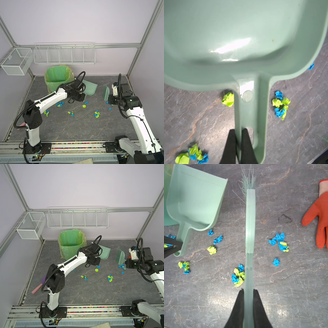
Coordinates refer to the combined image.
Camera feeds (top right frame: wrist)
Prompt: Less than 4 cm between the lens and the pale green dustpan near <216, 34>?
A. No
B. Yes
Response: A

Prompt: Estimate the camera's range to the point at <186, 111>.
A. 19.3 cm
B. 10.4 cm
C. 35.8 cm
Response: A

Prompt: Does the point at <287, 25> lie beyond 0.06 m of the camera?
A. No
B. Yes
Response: B

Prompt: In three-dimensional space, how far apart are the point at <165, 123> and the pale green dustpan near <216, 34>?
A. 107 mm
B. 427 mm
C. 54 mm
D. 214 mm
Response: D

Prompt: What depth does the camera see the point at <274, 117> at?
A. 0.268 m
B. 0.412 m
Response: A

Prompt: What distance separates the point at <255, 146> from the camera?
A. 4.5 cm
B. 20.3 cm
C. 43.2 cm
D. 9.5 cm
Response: D

